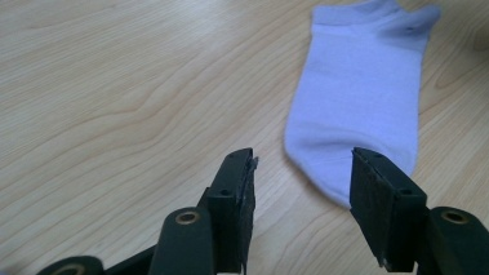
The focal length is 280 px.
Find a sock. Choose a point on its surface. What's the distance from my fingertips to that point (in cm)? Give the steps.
Where the fingertips would meet: at (297, 173), depth: about 11.4 cm
Sock: at (354, 110), depth: about 18.1 cm
Forward = object depth - fingertip depth = 18.1 - 11.4 = 6.7 cm
Right of the fingertips: about 4.2 cm
Down from the fingertips: about -3.6 cm
Straight-line distance = sqrt(forward^2 + right^2 + down^2) = sqrt(6.7^2 + 4.2^2 + (-3.6)^2) = 8.7 cm
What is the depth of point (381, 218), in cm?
7.9
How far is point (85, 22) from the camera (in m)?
0.20
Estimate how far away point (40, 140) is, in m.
0.16
